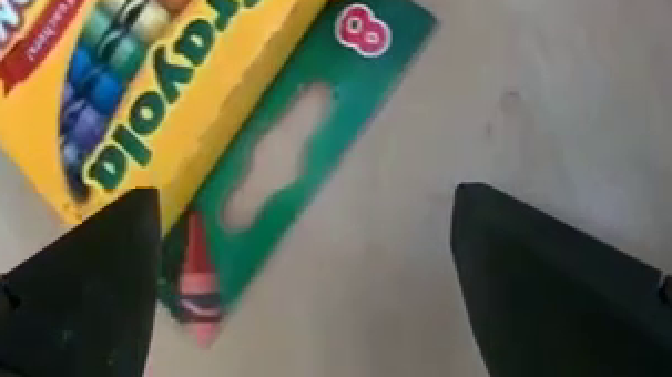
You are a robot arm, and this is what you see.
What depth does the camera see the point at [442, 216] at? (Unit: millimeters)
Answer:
114 millimeters
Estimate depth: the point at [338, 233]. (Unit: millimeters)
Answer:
121 millimeters
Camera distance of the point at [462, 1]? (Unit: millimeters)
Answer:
115 millimeters
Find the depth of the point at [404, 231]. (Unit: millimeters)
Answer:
117 millimeters
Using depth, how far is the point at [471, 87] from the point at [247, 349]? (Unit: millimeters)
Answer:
57 millimeters
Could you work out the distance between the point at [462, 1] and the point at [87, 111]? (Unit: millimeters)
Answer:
69 millimeters
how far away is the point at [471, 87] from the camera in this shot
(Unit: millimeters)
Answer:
114 millimeters
